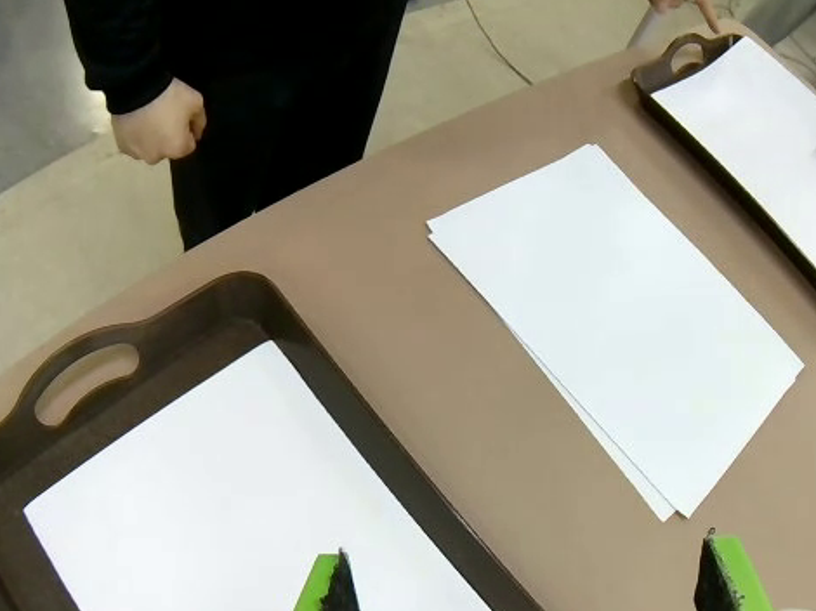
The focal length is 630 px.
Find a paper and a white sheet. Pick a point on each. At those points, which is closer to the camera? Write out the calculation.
Paper: at (766, 127), depth ≈ 68.0 cm
White sheet: at (617, 304), depth ≈ 51.0 cm
Depths: 51.0 < 68.0
Closer: white sheet
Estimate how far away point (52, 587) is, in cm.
30.4
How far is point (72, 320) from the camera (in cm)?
123.1
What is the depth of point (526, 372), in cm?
46.0
